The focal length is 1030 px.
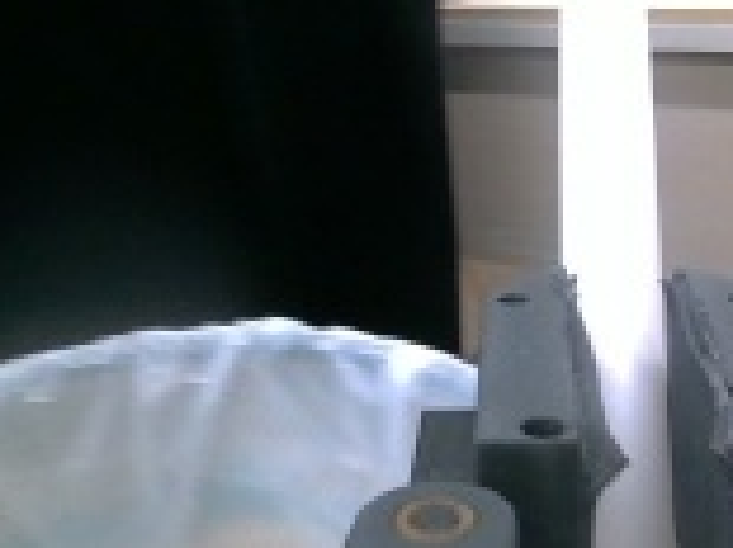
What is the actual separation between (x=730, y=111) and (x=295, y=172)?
2.434ft

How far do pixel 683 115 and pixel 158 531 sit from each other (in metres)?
1.493

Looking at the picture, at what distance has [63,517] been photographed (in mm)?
312

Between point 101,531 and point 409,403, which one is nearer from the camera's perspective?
point 409,403

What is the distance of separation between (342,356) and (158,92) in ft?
5.276

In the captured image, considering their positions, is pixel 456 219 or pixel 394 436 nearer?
pixel 394 436

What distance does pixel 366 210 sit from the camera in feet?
5.662

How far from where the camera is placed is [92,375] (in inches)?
11.87

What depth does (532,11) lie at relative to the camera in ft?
5.843

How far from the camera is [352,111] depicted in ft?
5.437

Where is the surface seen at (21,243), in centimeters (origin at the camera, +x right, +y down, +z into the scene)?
(-51.2, -4.5, 164.8)

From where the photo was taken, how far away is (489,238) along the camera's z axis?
2.063 m

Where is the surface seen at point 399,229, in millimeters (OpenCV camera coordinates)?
(59, -73, 1689)

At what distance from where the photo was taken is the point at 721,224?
5.493 feet

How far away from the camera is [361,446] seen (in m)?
0.279

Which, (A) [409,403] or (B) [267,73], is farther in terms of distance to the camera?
(B) [267,73]

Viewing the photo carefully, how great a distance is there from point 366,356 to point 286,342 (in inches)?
1.05

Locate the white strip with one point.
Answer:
[607, 59]
